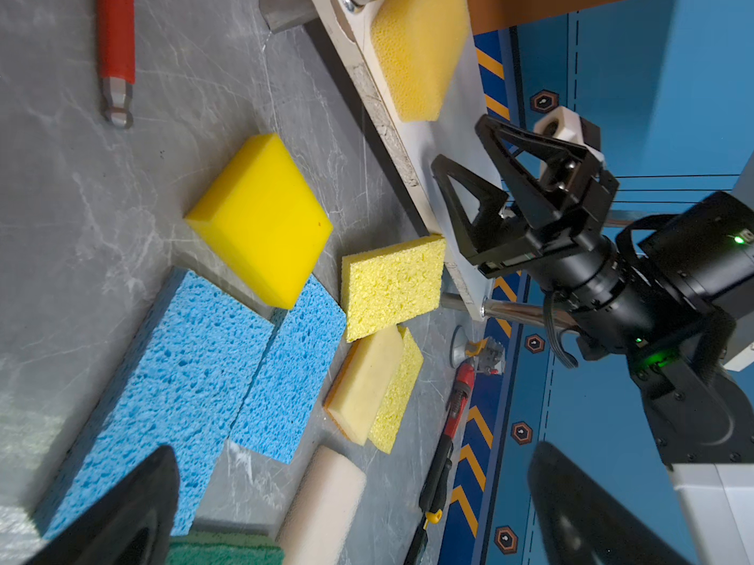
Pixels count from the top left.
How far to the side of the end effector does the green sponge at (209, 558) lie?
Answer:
Approximately 8.6 cm to the left.
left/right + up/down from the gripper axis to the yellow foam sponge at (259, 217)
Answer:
Move 5.4 cm to the left and 1.2 cm up to align with the yellow foam sponge at (259, 217).
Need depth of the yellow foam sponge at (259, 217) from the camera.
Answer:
21.4 cm from the camera.
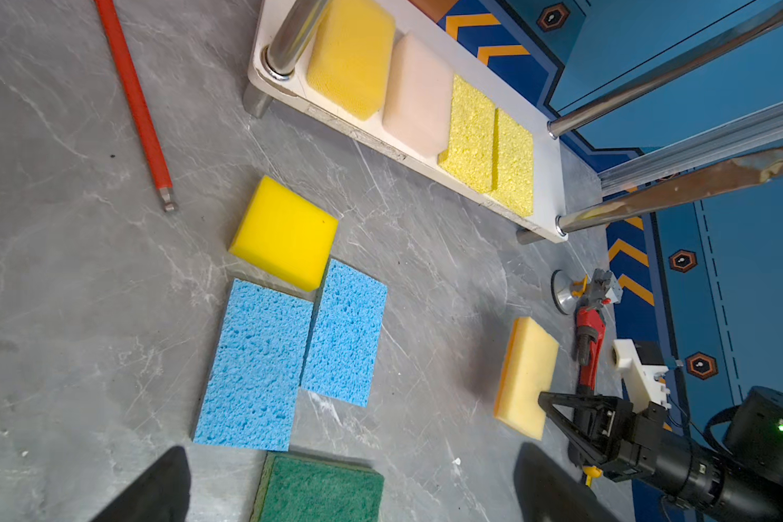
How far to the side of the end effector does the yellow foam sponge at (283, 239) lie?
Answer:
Approximately 5.9 cm to the left.
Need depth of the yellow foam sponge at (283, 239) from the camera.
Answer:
31.8 cm from the camera.
